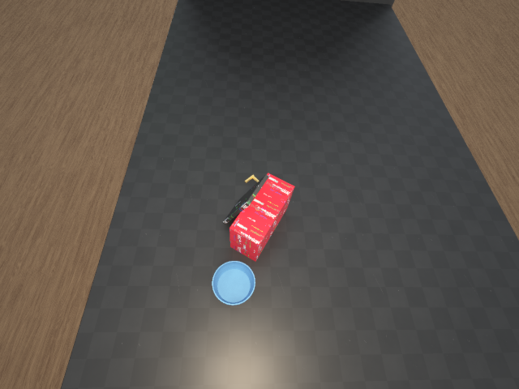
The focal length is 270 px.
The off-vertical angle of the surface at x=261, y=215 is 90 deg.
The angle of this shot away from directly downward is 31 deg.
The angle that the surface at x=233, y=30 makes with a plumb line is 90 deg.
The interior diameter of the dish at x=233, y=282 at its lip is 69 millimetres.
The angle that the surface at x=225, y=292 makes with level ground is 0 deg.
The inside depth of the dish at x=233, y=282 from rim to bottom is 24 millimetres.
